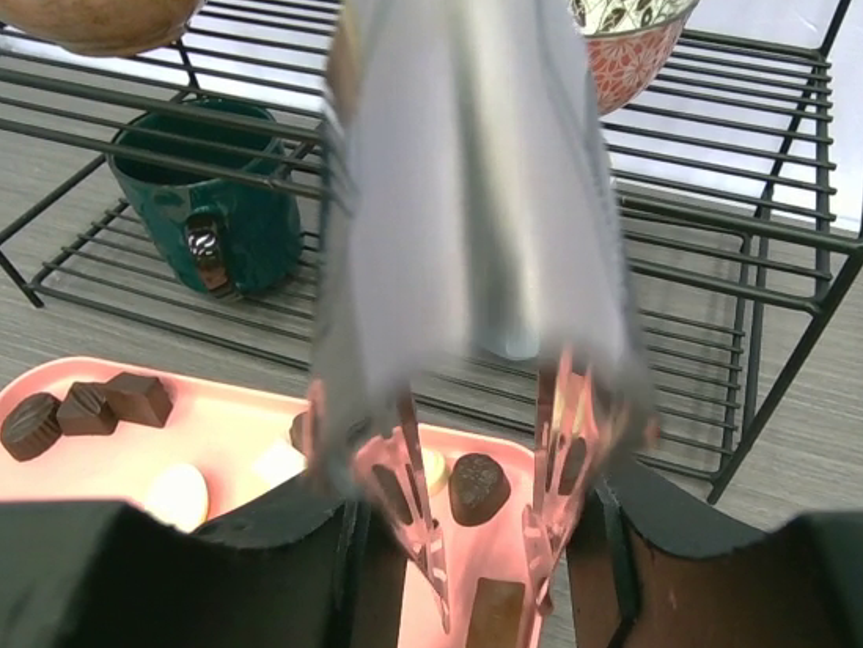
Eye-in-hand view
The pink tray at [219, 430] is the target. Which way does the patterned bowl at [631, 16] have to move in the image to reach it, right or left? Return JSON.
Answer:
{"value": "left"}
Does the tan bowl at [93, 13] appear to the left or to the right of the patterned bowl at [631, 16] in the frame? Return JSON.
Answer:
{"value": "left"}
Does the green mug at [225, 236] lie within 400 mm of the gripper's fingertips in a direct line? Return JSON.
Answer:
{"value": true}
